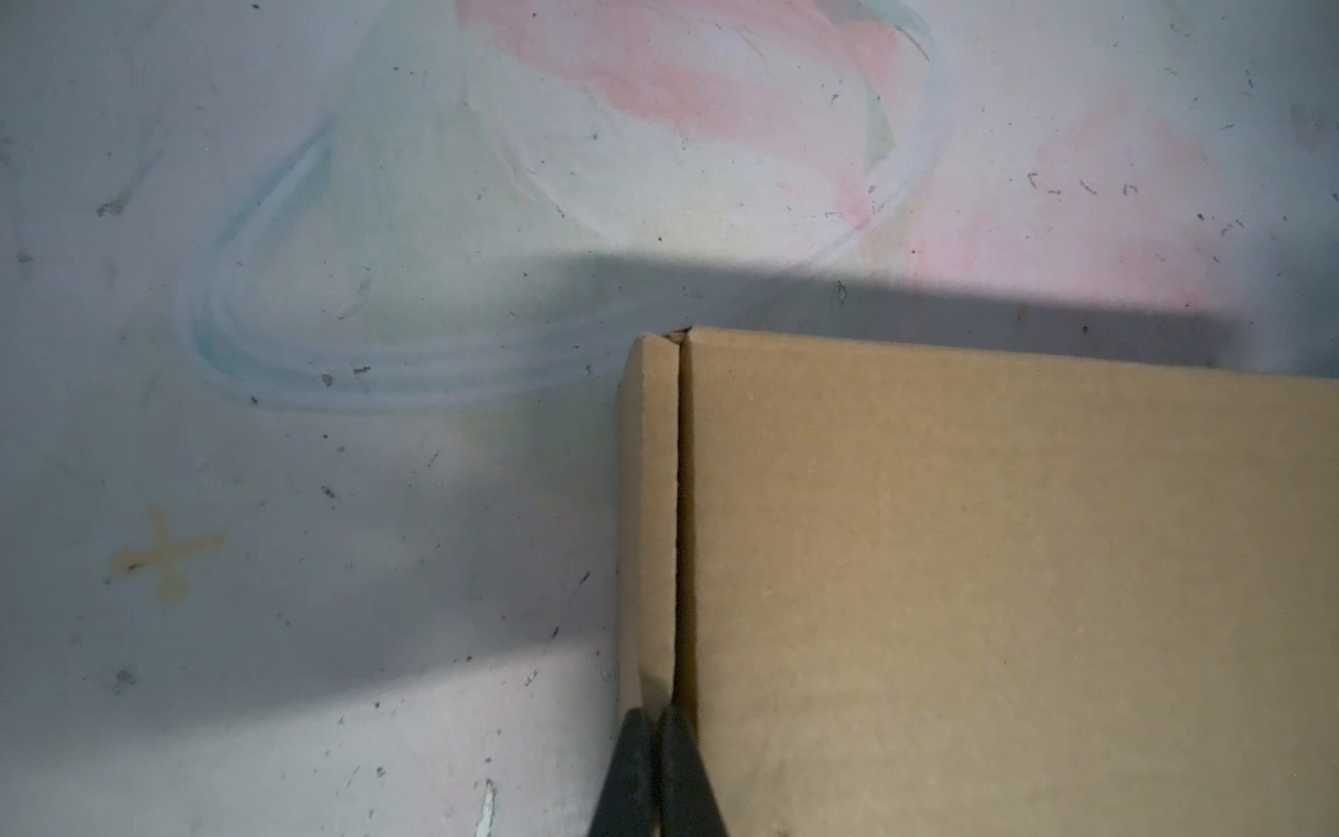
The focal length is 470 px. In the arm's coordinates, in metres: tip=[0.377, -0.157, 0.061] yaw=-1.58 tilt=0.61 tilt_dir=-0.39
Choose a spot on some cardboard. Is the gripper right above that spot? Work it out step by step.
Cardboard: pixel (983, 577)
Where the gripper would land: (602, 650)
Error right in the image ≈ 0.087 m
Error up in the image ≈ 0.025 m
Image right, in the arm's axes = (cos(yaw), sin(yaw)) = (cos(-1.58), sin(-1.58)) = (-0.009, -1.000)
Image up, in the arm's axes = (-sin(yaw), cos(yaw)) = (1.000, -0.009)
Move = error right * image right + error up * image up = 0.087 * (-0.009, -1.000) + 0.025 * (1.000, -0.009) = (0.024, -0.087) m
Target = tip + move = (0.377, -0.157) + (0.024, -0.087) = (0.401, -0.244) m
Length of the move = sqrt(0.024^2 + (-0.087)^2) = 0.090 m
Lined up (within 0.02 m)? 0.090 >= 0.02, so no
